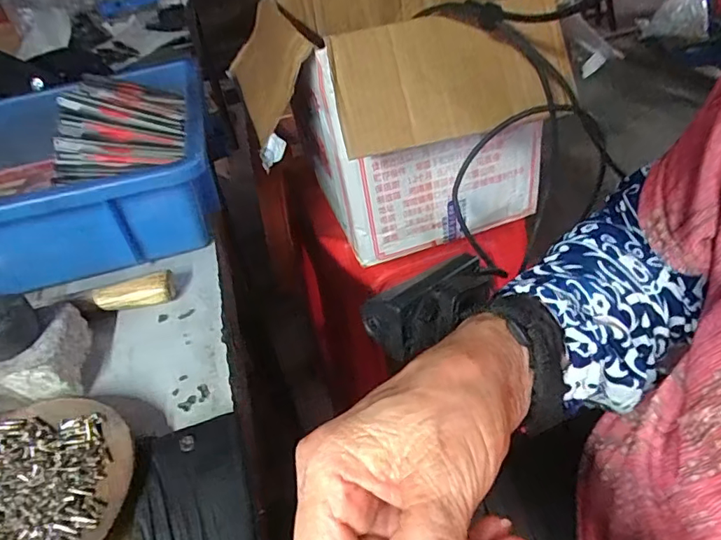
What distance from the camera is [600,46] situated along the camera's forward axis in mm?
546

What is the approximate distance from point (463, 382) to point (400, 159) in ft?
1.165

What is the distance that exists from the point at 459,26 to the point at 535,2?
7.5 cm

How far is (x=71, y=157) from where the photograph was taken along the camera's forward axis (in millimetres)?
433

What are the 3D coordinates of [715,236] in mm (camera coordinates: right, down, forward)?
(167, -16, 246)

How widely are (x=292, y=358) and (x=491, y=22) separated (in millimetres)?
891

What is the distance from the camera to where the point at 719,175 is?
23.3 cm

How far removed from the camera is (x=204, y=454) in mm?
246

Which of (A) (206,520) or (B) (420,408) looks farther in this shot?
(A) (206,520)

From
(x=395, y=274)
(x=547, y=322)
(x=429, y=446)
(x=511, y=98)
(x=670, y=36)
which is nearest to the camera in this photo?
(x=429, y=446)

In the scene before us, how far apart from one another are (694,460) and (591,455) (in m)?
0.127

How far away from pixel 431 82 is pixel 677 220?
24.2 centimetres

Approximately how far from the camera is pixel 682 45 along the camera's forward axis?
2261 millimetres

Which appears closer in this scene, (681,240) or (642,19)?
(681,240)

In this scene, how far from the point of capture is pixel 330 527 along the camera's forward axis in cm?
17.1

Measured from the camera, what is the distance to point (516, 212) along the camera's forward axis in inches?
23.48

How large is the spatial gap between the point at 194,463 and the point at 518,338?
0.159 m

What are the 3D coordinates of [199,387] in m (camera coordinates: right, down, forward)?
(-0.091, 0.066, 0.293)

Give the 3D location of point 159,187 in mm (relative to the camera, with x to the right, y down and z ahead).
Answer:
(-136, -56, 353)

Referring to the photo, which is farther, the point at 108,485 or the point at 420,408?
the point at 108,485

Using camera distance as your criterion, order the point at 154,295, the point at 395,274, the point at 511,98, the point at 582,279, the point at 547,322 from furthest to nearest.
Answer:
the point at 395,274
the point at 511,98
the point at 154,295
the point at 582,279
the point at 547,322

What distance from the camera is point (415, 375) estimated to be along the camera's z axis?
198mm

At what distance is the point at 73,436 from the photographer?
10.25 inches
